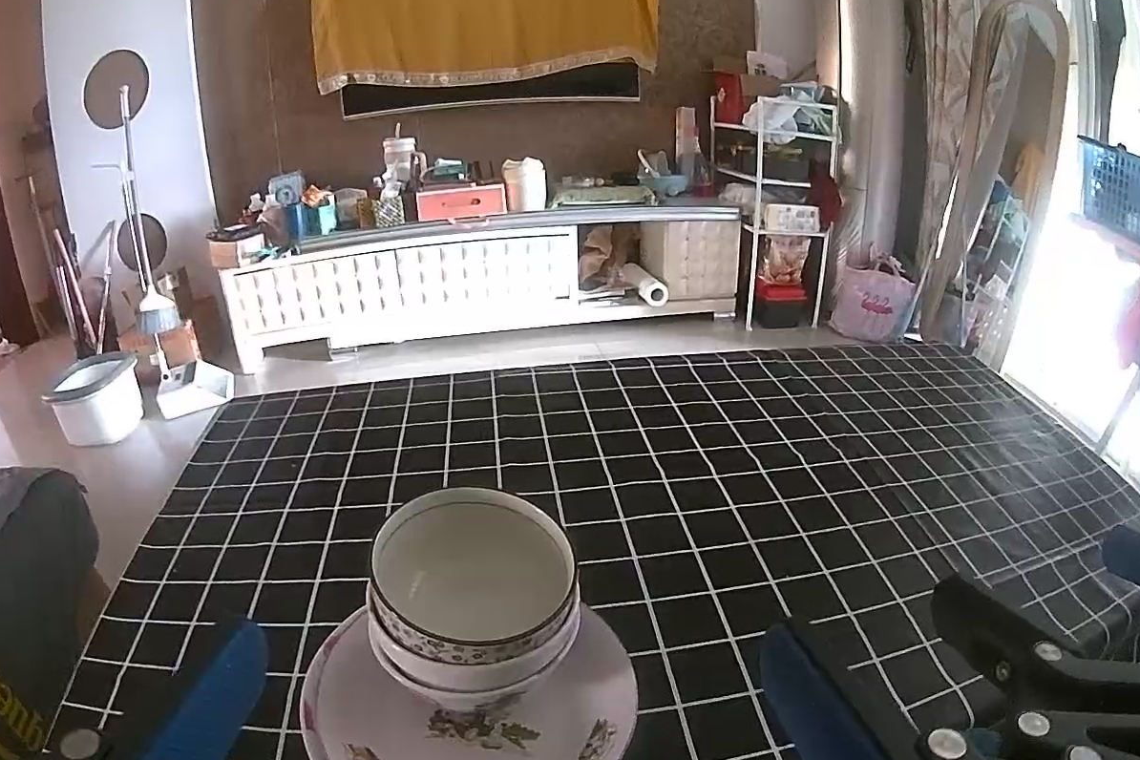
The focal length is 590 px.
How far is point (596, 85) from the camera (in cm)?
177.0
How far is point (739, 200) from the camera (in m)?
1.83
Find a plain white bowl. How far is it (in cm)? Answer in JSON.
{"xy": [461, 678], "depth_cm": 26.5}
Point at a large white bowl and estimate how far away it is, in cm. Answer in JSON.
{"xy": [472, 574], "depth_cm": 29.6}
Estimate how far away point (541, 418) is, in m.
0.65
